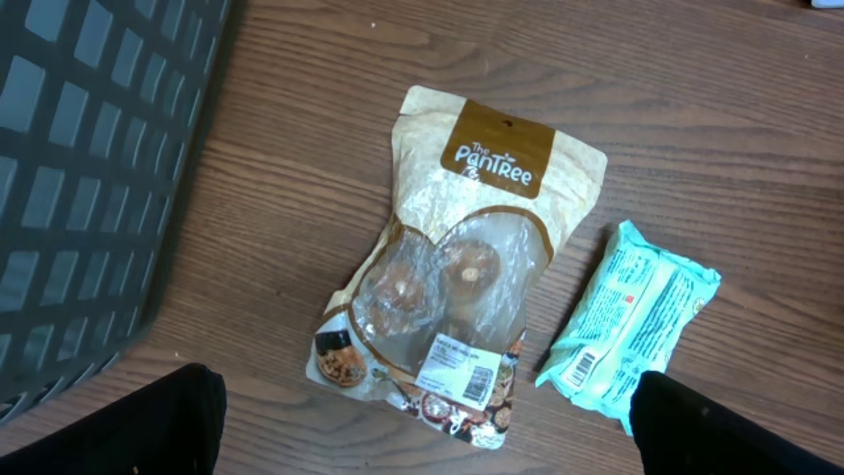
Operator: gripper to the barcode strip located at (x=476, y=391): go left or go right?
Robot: Right
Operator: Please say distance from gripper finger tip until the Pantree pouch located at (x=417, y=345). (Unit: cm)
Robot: 18.7 centimetres
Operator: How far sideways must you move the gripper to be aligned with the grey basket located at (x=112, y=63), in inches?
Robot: 5.5 inches to the left
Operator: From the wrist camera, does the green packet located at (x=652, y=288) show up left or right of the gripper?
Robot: Right
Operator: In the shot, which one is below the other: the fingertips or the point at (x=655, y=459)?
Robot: The point at (x=655, y=459)
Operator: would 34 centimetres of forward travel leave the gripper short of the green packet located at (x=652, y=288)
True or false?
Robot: False
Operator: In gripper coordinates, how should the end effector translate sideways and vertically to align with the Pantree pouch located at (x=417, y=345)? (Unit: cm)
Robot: 0.4 centimetres to the left / 11.3 centimetres down
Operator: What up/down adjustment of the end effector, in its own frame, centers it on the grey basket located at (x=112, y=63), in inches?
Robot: 2.3 inches up
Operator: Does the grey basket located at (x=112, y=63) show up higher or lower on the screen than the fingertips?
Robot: Higher
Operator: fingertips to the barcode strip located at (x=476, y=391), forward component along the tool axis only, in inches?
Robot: 5.3 inches
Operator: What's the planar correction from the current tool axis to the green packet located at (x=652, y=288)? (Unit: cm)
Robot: 15.2 centimetres to the right / 8.2 centimetres down
